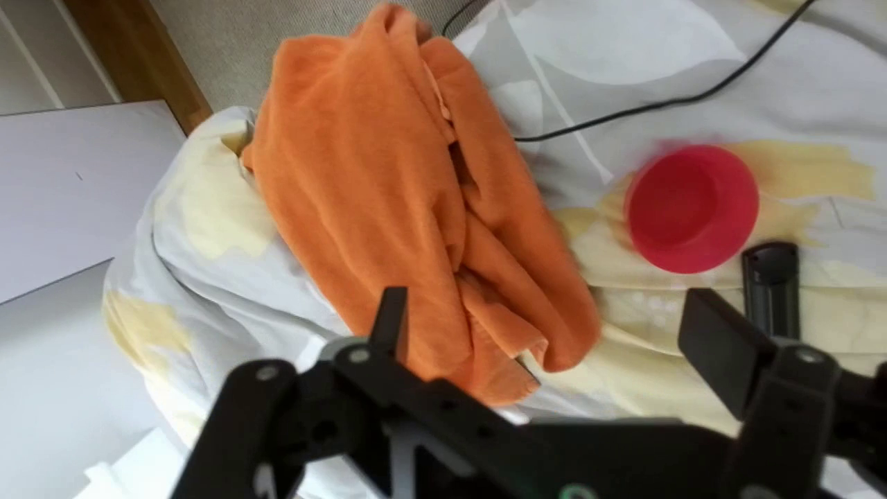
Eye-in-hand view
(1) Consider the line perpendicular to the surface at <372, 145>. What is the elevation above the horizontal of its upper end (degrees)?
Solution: 72 deg
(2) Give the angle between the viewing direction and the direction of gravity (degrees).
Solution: 23 deg
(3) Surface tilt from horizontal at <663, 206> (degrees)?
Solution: 3 deg
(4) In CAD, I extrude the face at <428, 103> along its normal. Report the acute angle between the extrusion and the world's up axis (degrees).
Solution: 38 deg
